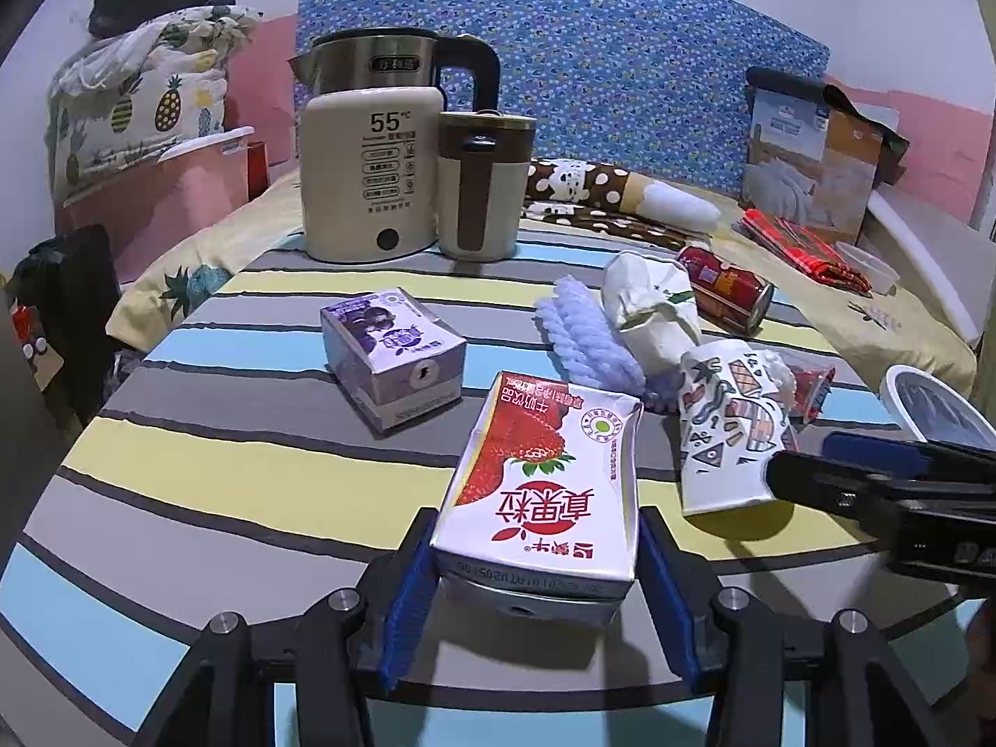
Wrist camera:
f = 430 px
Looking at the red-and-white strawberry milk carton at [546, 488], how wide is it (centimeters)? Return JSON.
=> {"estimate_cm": 5.0}
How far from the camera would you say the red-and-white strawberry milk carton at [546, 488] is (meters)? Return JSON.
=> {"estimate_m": 0.112}
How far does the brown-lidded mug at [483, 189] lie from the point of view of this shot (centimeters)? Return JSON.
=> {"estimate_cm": 29.2}
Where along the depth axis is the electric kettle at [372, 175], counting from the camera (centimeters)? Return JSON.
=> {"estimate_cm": 29.9}
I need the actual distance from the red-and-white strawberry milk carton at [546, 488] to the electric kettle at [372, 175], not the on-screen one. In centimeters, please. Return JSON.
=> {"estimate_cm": 31.6}
